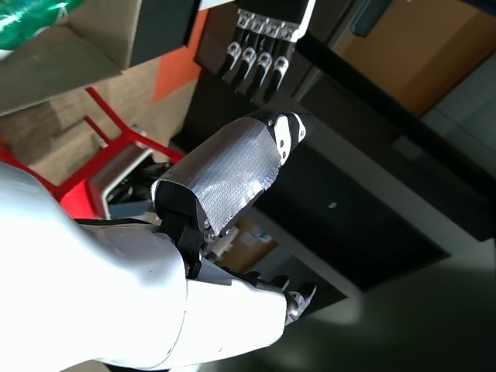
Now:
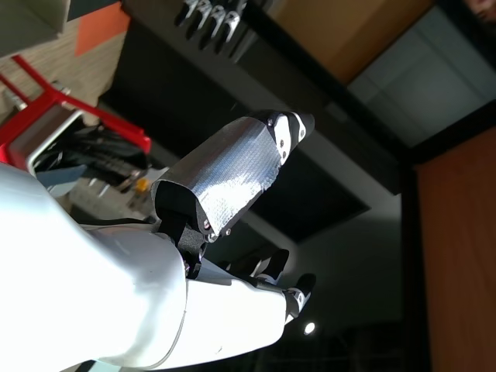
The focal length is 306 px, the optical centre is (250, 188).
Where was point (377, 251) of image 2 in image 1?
[462, 307]
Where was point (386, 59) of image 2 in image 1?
[463, 90]
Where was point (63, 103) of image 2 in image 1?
[137, 143]
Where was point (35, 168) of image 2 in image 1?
[108, 201]
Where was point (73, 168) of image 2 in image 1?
[140, 202]
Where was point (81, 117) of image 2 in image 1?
[151, 155]
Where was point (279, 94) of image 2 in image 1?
[342, 131]
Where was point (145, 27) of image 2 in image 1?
[214, 74]
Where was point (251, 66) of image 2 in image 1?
[313, 105]
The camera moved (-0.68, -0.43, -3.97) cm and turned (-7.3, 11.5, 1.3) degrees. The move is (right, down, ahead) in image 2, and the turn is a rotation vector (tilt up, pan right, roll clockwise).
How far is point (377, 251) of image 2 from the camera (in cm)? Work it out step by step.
Match in image 1: (462, 307)
Lens distortion: small
Corrected for the turn = (462, 307) rotated by (7.3, -11.5, -1.3) degrees = (377, 251)
Disparity in x = 377 - 377 = 0 px, too small to triangulate
Depth by eye ≈ 281.3 cm
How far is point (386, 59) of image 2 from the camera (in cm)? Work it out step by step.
Match in image 1: (463, 90)
Lens distortion: small
Corrected for the turn = (463, 90) rotated by (7.3, -11.5, -1.3) degrees = (387, 54)
Disparity in y = 54 - 59 = -5 px, too small to triangulate
Depth by eye ≈ 192.0 cm
